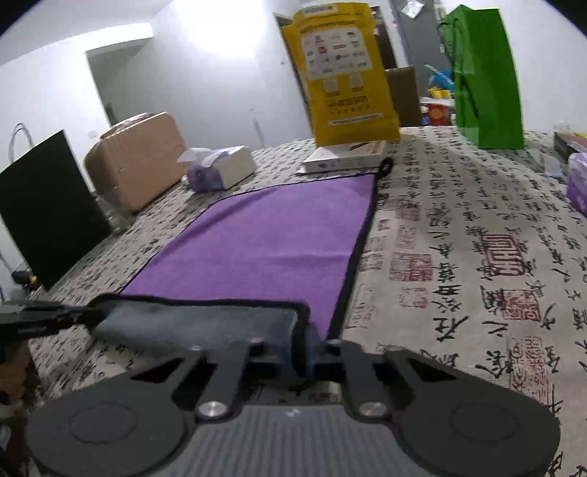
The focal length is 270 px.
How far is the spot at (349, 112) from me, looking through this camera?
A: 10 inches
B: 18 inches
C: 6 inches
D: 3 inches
B
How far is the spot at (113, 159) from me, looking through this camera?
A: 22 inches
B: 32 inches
A
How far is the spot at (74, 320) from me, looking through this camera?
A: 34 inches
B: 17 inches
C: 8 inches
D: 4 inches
C
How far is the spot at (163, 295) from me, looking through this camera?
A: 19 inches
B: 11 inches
B
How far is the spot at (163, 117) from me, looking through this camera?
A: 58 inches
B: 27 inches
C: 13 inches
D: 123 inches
B
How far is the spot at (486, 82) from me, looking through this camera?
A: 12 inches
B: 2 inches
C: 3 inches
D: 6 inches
A
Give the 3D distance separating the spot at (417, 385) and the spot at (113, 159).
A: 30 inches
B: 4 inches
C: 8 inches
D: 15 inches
A
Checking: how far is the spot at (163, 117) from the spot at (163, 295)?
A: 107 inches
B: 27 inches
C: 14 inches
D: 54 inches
B
